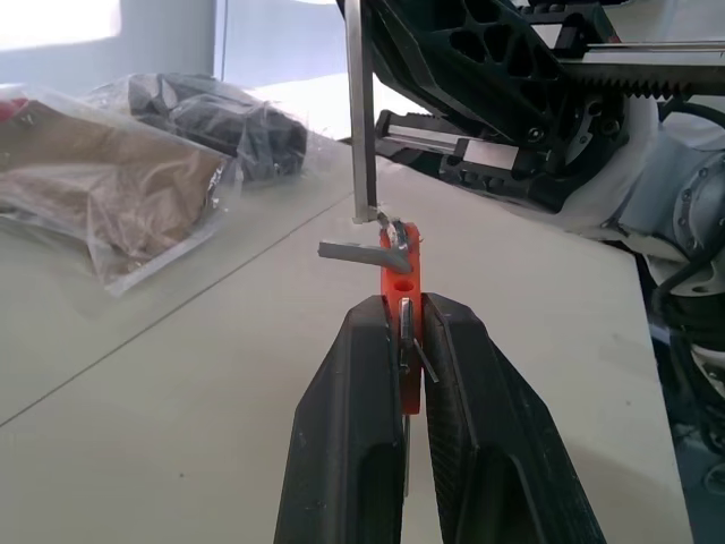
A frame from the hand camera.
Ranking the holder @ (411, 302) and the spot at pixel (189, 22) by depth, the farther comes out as the spot at pixel (189, 22).
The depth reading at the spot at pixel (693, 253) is 206 mm.
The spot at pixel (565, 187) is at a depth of 132 mm.
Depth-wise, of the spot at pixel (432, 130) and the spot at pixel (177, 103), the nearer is the spot at pixel (432, 130).
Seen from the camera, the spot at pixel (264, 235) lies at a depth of 451 mm.
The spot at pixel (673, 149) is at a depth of 185 mm.
